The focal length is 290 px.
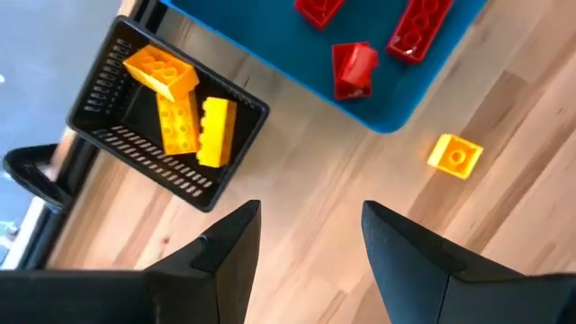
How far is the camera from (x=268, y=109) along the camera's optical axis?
24.8 cm

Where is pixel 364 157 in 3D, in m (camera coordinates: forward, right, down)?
(0.300, 0.077, -0.007)

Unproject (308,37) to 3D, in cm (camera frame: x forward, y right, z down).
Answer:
(28.8, 1.8, -12.6)

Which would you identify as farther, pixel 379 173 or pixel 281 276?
pixel 281 276

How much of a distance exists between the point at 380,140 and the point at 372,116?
2.6 cm

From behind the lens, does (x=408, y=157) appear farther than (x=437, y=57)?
Yes

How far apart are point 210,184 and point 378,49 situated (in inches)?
8.50

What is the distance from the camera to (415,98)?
23.4 cm

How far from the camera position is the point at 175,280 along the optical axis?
4.5 cm

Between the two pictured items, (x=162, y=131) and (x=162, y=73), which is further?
(x=162, y=131)

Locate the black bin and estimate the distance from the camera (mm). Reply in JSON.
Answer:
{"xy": [118, 135], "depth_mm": 288}

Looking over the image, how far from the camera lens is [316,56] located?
289mm

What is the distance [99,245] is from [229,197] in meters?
0.17

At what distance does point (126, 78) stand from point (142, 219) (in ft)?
0.50

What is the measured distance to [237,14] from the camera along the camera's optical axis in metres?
0.29

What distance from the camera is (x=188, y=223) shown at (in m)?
0.32

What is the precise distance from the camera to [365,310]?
0.32 meters

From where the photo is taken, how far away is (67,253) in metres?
0.34
